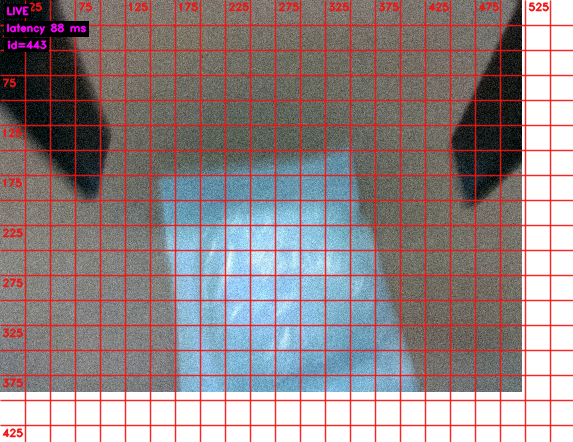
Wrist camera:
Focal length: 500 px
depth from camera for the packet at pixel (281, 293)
142 mm.

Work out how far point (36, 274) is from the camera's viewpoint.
172 mm.

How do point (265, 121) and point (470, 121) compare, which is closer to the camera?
Point (470, 121).

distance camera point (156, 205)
182 mm.

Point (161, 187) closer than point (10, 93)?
No.

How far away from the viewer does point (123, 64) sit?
206 mm.

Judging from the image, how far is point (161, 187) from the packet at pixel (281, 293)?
64 mm.

